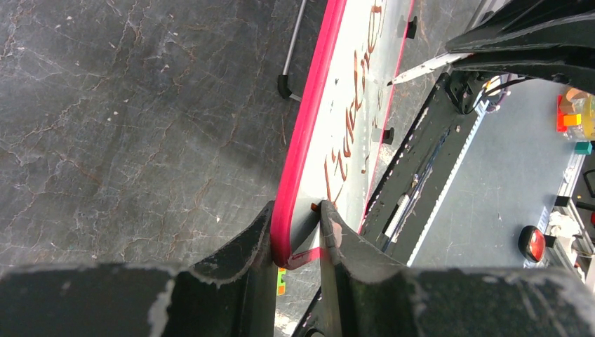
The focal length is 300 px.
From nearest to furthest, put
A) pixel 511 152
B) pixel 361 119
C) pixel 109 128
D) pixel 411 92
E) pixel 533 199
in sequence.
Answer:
pixel 361 119, pixel 109 128, pixel 411 92, pixel 511 152, pixel 533 199

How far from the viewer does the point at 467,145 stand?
1.734 ft

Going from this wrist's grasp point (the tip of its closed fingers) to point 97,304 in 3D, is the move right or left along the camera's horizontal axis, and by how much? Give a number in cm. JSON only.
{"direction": "left", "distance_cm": 2.0}

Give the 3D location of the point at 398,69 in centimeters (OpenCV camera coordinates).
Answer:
(13.0, -13.5, 41.0)

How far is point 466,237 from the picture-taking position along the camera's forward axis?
0.54m

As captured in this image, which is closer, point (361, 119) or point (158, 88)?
point (361, 119)

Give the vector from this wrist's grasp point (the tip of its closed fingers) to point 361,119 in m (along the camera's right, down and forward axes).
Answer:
(0.042, -0.052, 0.055)

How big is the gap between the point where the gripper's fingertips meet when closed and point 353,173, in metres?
0.08

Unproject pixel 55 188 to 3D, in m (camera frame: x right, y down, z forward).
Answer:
(-0.194, 0.015, 0.237)

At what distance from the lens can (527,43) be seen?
0.20m

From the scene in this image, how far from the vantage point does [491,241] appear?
58.7 centimetres

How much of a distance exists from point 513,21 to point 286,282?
1.056 feet

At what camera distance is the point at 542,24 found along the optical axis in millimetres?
190

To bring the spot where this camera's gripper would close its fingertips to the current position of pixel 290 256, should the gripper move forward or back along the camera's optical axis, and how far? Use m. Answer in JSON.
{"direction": "back", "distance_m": 0.032}

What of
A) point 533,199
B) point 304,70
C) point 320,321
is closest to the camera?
point 304,70

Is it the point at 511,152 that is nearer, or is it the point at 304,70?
the point at 304,70

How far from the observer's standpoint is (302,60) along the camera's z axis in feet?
1.14

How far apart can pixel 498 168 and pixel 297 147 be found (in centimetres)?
61.6

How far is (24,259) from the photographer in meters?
0.23

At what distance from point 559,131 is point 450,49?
0.71 metres

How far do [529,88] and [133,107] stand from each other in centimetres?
74.6

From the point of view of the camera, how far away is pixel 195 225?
11.58 inches

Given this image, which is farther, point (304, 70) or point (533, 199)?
point (533, 199)

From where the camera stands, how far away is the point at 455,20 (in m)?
0.50

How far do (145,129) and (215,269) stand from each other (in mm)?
237

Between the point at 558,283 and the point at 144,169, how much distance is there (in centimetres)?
29.0

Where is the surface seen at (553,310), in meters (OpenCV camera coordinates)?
(0.026, 0.015, 0.031)
